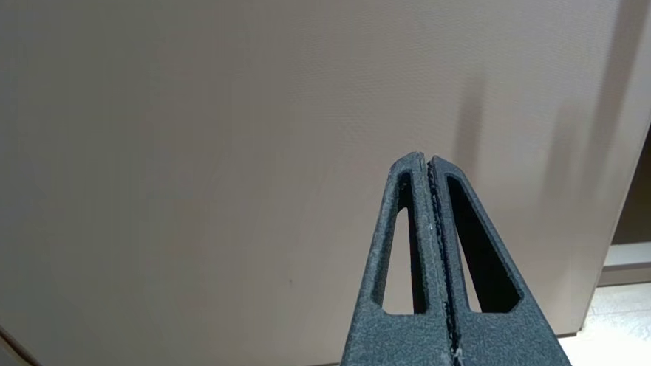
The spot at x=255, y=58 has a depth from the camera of 19.7 in.
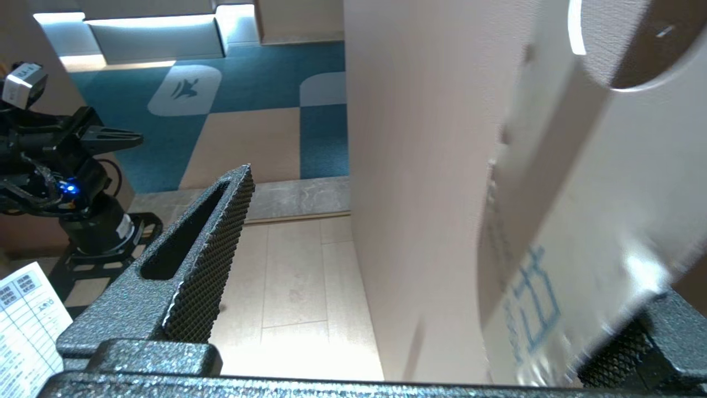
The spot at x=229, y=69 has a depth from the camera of 102.5 in.
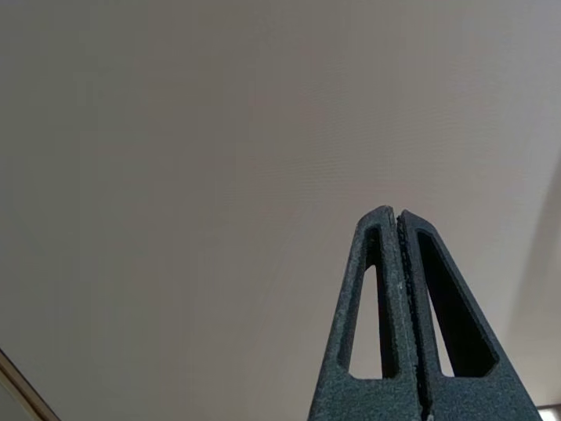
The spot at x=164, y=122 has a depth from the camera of 19.6 in.
